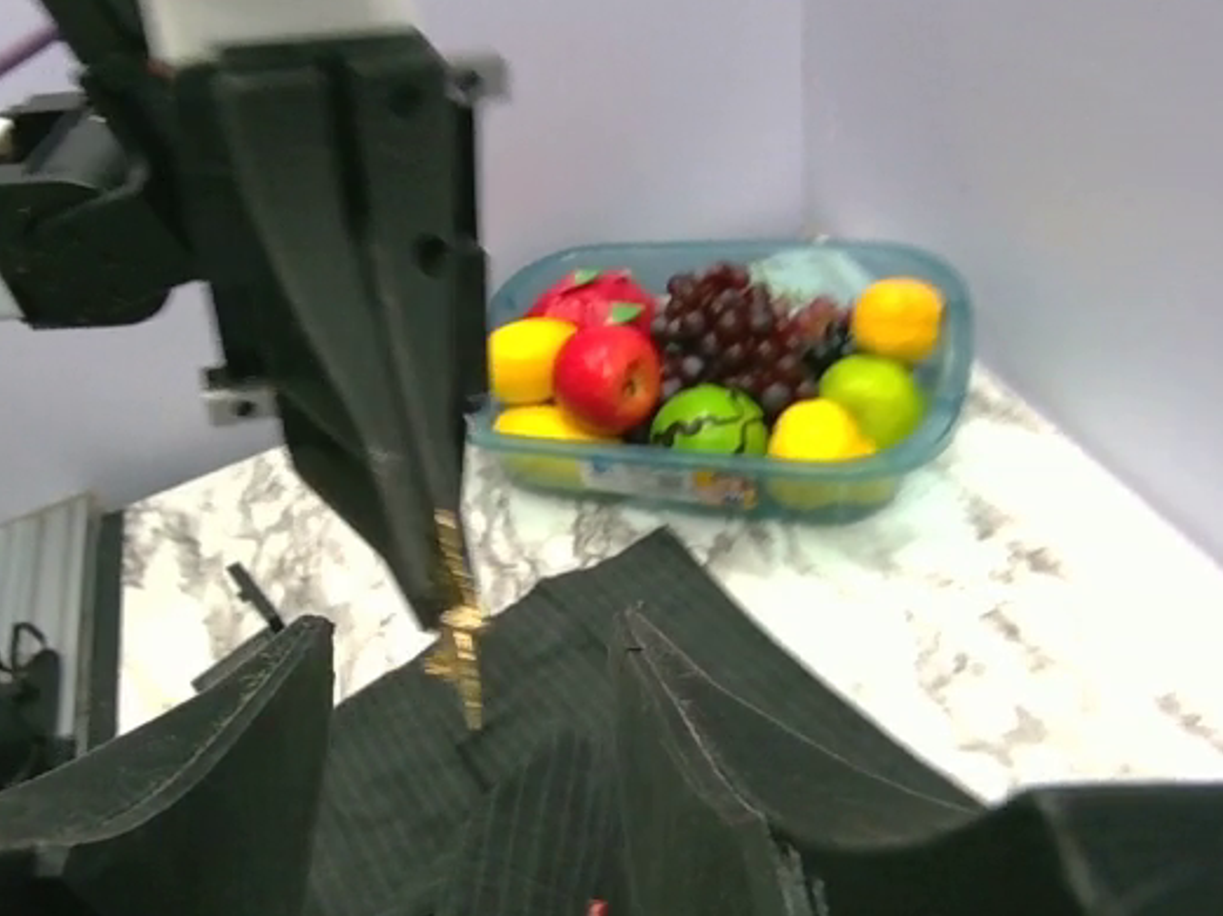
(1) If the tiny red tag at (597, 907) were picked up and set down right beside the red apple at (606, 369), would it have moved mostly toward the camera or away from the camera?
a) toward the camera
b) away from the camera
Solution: b)
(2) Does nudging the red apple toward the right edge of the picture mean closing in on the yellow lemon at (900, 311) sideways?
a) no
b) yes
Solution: b)
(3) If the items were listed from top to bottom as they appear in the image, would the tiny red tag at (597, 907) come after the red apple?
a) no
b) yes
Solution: b)
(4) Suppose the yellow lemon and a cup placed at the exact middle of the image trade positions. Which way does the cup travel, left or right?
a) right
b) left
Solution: a)
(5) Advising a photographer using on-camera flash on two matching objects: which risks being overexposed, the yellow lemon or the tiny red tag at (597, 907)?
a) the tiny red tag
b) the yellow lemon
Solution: a)
